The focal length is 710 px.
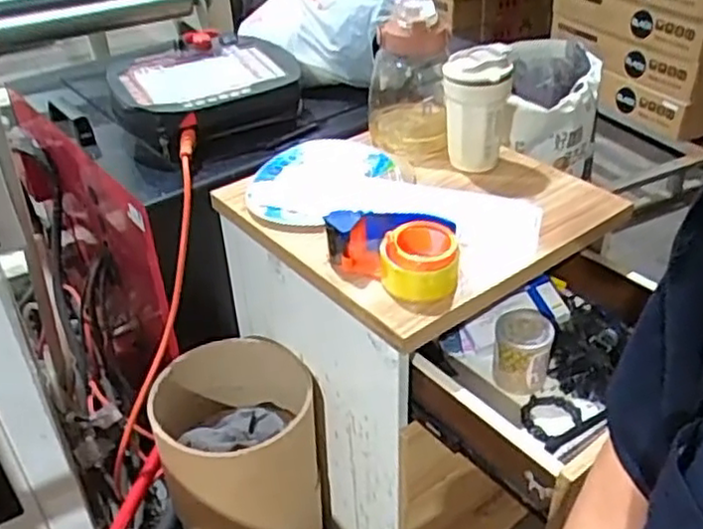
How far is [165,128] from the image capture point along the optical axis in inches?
40.30

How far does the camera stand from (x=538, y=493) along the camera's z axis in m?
0.696

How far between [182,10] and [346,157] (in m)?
0.580

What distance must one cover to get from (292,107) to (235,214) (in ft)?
0.897

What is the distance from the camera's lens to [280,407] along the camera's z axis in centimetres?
106.3

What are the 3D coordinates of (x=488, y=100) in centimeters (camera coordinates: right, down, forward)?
(18.2, -21.8, 94.8)

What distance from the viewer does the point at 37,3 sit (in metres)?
1.389

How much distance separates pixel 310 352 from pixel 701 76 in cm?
174.4

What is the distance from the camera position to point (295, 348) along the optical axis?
0.987m

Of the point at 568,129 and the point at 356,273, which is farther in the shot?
the point at 568,129

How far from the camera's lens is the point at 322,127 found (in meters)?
1.133

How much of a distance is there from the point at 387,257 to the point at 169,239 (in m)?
0.381

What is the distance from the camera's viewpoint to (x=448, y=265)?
76.7cm

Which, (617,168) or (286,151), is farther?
(617,168)

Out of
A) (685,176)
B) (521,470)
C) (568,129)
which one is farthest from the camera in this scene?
(685,176)

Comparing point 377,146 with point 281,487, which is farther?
point 377,146

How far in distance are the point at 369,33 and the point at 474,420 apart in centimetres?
71.1

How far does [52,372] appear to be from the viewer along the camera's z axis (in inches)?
48.41

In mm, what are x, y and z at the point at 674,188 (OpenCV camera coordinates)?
(932, -219, 2051)

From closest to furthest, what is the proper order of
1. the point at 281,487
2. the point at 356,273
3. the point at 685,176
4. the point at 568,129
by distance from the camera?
the point at 356,273
the point at 281,487
the point at 568,129
the point at 685,176

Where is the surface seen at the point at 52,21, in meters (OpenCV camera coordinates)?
(-0.531, -0.431, 1.262)

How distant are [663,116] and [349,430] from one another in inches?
67.99

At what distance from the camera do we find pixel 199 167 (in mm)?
1035
